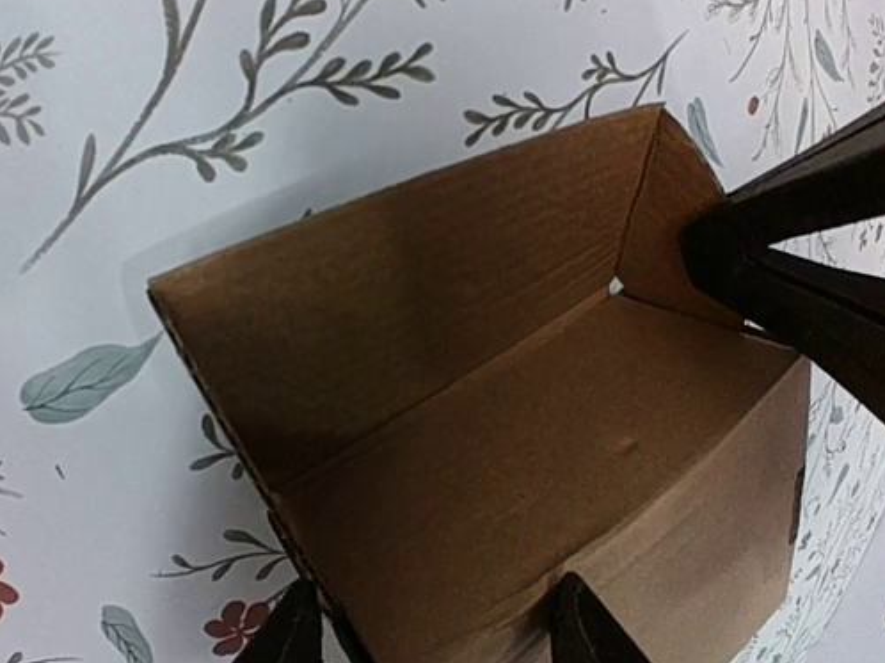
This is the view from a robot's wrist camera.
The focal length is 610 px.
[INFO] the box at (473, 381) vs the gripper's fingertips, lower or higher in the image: Higher.
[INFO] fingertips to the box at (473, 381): 2.1 in.
